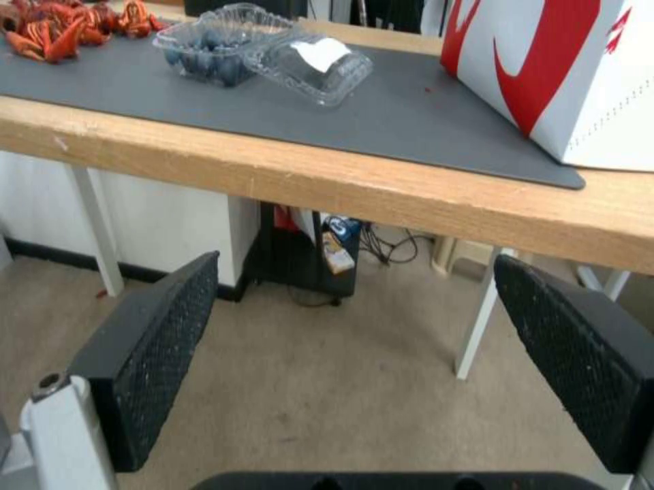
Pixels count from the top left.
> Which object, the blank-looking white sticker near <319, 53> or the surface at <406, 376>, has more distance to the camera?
surface at <406, 376>
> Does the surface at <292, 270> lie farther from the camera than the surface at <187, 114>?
yep
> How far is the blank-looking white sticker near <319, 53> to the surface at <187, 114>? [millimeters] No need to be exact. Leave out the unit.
170
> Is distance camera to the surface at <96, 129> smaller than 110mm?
nope
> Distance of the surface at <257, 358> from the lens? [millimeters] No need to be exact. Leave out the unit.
1083
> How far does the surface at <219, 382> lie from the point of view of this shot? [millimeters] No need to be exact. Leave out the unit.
1014
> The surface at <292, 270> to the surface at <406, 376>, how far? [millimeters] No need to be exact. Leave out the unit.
501
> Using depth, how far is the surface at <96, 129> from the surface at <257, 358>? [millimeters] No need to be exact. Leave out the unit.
893
